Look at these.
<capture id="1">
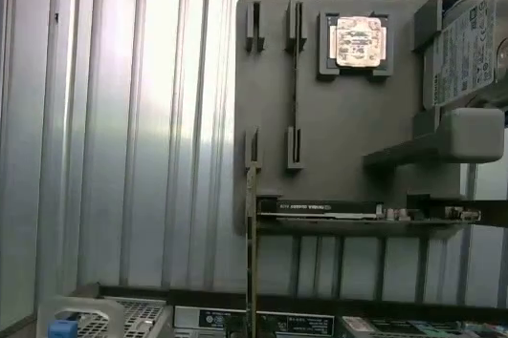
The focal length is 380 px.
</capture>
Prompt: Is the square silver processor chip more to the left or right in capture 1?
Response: Right.

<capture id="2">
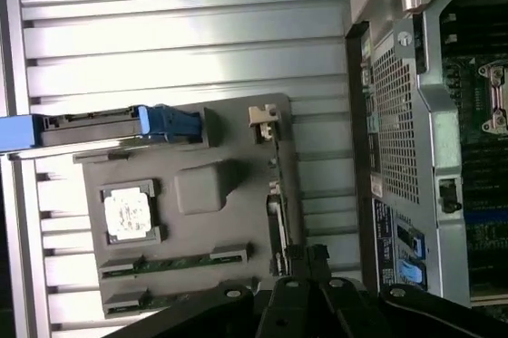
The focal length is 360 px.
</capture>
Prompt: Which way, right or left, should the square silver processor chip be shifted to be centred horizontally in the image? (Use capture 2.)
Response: Right.

